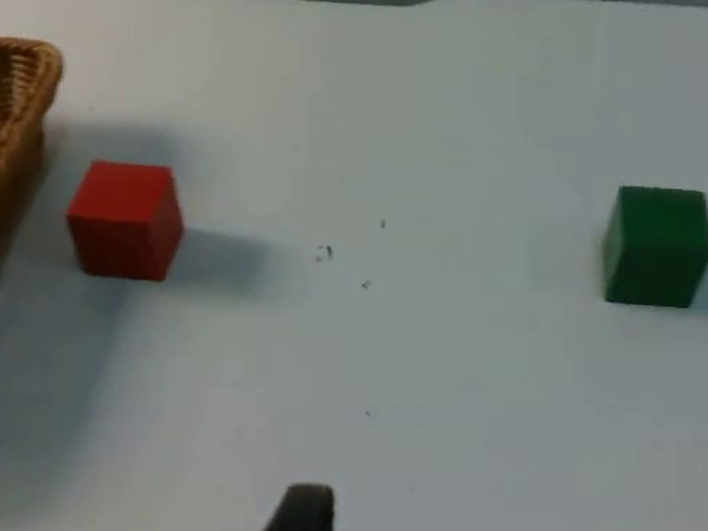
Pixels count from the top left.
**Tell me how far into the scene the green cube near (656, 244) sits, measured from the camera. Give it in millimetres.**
476

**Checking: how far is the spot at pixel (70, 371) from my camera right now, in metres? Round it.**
0.49

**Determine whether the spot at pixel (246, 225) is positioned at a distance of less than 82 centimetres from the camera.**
yes

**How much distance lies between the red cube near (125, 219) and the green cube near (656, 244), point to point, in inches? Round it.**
12

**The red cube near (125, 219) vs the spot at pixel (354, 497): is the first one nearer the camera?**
no

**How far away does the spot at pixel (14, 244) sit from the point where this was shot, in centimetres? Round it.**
56

